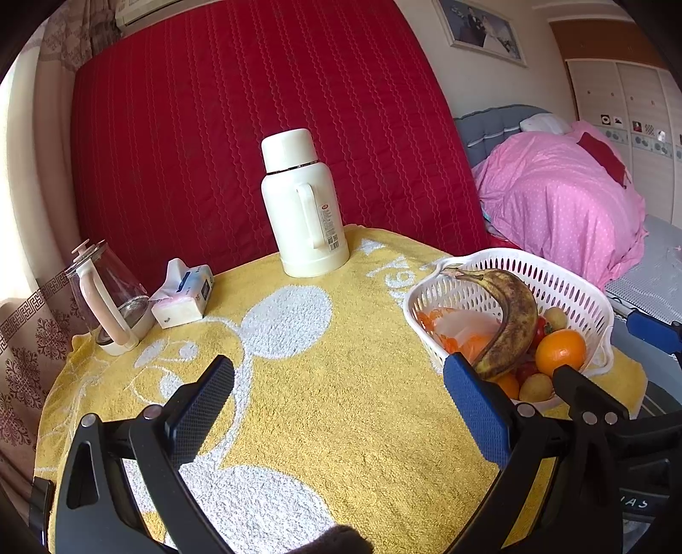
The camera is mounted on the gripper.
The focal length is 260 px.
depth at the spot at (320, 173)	39.0 cm
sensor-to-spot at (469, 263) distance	24.4 cm
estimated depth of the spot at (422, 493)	12.8 cm
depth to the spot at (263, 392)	24.3 cm
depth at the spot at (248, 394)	24.2 cm
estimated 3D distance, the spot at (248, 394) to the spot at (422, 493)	19.0 cm
